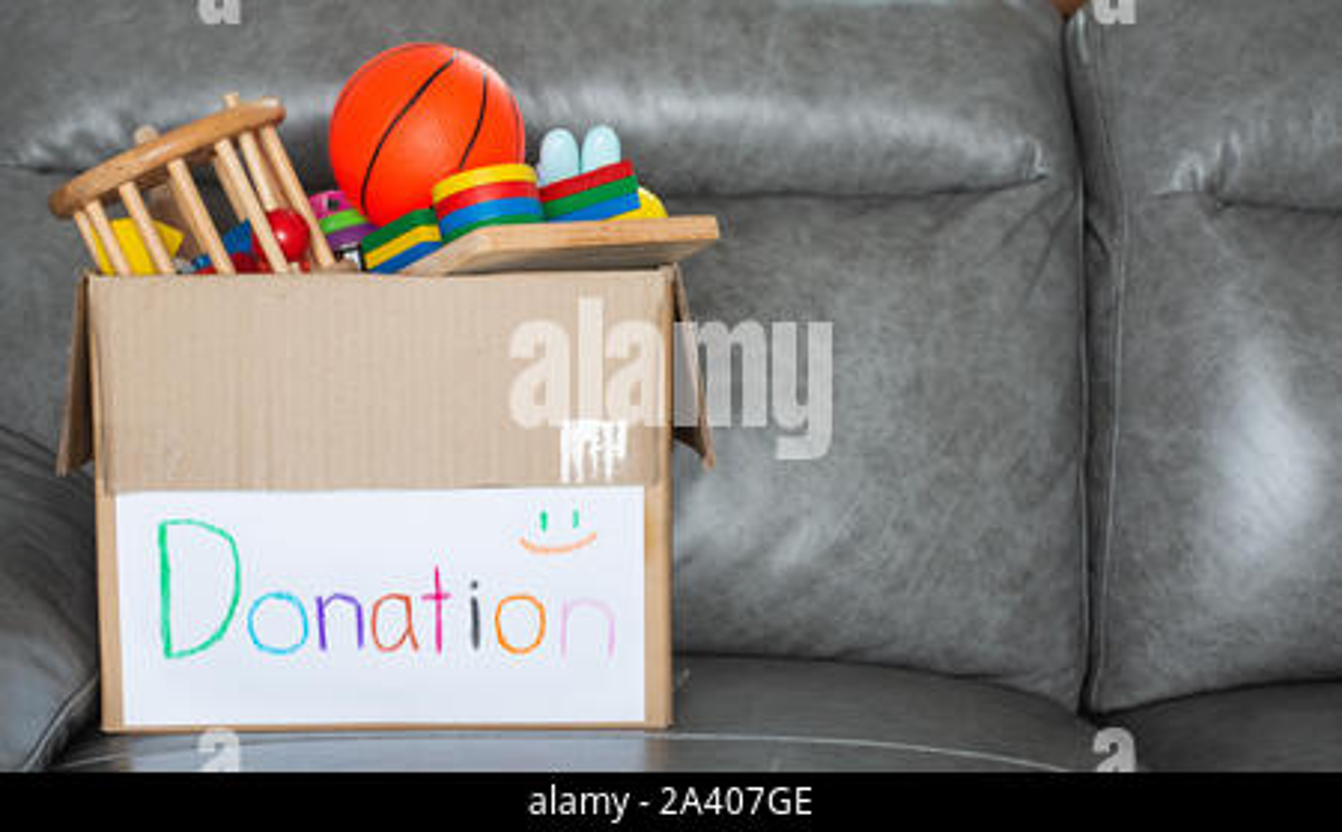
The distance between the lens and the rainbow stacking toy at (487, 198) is 1.19 metres.
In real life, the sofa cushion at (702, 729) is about 0.64 metres long.
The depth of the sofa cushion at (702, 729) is 1.25 metres.
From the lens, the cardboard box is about 1.22 metres away.
